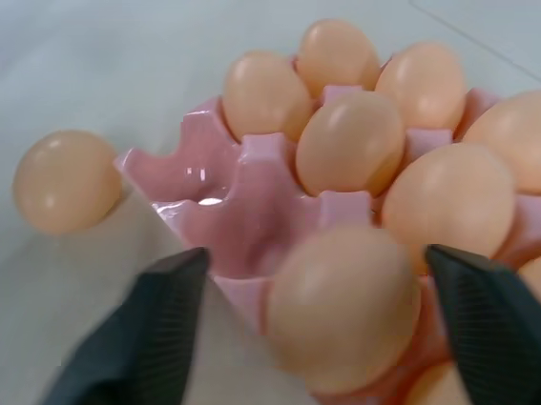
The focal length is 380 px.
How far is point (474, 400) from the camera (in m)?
0.075
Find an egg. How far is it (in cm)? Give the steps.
Pixel: (342, 313)
Endpoints: (313, 235), (370, 383)
Size in the image = √((370 − 313)² + (383 − 235)²) = 159 px
Actual size ≈ 4.0 cm
Depth = focal length × actual size ÷ size in the image = 380 × 4.0 ÷ 159 = 9.6 cm
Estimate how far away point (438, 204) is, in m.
0.109
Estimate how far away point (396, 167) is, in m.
0.137
